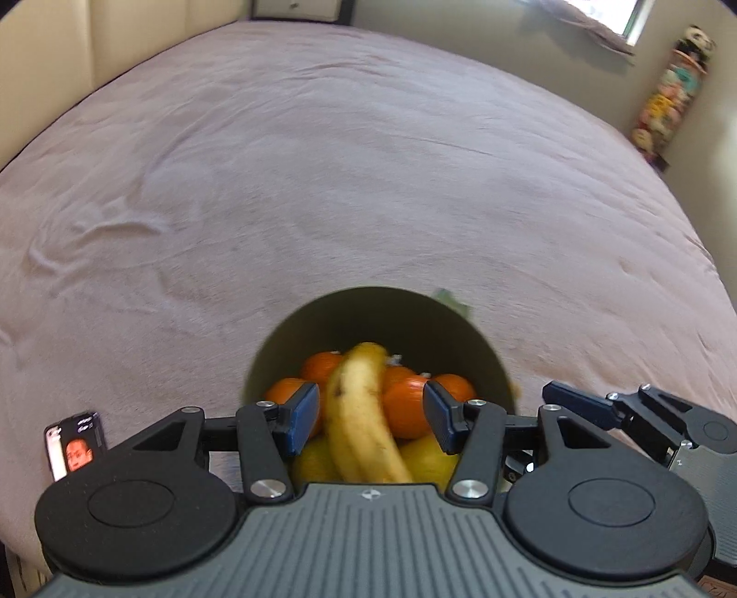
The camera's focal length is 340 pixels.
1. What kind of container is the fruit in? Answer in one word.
Bowl
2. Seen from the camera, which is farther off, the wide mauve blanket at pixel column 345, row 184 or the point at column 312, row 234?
The wide mauve blanket at pixel column 345, row 184.
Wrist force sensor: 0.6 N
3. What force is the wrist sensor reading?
0.6 N
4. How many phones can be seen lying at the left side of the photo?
There is one phone.
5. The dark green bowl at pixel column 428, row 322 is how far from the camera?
274 millimetres.
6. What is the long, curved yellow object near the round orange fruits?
A banana
